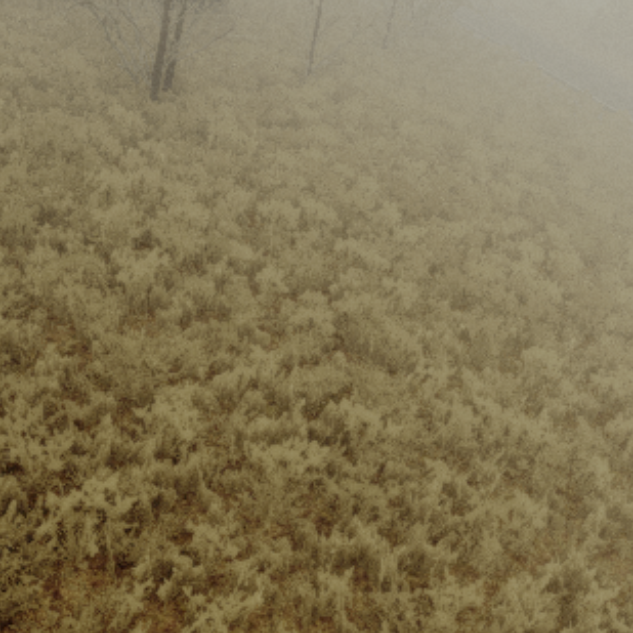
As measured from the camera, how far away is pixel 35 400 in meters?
6.51

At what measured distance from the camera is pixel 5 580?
4.88 metres

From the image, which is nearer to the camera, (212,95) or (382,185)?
(382,185)

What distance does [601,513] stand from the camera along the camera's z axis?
629 centimetres

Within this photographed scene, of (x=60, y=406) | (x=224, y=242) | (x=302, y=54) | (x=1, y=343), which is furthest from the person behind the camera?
(x=302, y=54)

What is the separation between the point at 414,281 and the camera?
8854 millimetres

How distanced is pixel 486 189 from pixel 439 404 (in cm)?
710

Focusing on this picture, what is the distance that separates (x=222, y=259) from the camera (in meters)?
8.76

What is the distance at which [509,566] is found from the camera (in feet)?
19.8

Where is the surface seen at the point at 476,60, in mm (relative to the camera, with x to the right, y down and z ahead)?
(6066, -9748, 23378)

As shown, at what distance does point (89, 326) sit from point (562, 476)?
505 cm

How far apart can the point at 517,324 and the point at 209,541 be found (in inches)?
195

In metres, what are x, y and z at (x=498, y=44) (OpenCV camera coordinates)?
(8.78, -13.18, 29.46)

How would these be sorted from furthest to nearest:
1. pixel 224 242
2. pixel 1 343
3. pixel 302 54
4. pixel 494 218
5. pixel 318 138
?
1. pixel 302 54
2. pixel 318 138
3. pixel 494 218
4. pixel 224 242
5. pixel 1 343

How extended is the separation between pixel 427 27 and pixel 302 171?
19.2 meters

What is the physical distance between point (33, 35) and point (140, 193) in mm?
6189

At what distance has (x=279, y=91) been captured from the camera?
13.8 metres

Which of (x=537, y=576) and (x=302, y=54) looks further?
(x=302, y=54)

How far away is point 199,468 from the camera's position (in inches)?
239

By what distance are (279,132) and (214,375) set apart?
6865 mm

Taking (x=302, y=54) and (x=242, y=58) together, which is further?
(x=302, y=54)

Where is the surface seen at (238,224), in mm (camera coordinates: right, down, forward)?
(-1092, -1424, 10080)
